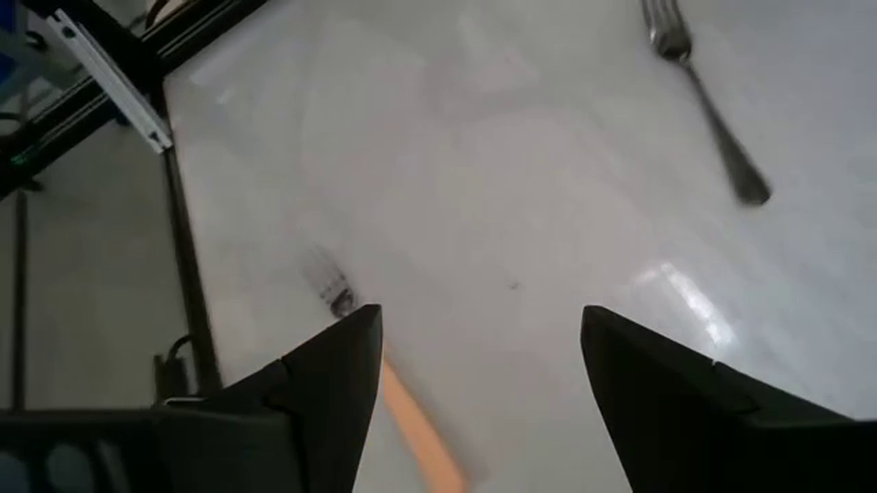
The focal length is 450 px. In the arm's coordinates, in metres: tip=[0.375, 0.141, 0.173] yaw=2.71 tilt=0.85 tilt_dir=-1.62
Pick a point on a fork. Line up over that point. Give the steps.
Fork: pixel (665, 22)
Where the gripper would land: (581, 391)
Gap right in the picture ≈ 0.088 m
Gap up in the picture ≈ 0.249 m
Picture right, in the arm's axes = (cos(yaw), sin(yaw)) = (cos(2.71), sin(2.71)) = (-0.908, 0.418)
Picture up, in the arm's axes = (-sin(yaw), cos(yaw)) = (-0.418, -0.908)
Move = gap right * picture right + gap up * picture up = 0.088 * (-0.908, 0.418) + 0.249 * (-0.418, -0.908) = (-0.184, -0.189) m
Target = tip + move = (0.375, 0.141) + (-0.184, -0.189) = (0.191, -0.048) m
Length of the move = sqrt((-0.184)^2 + (-0.189)^2) = 0.264 m
Lined up already (within 0.02 m)? 0.264 >= 0.02, so no
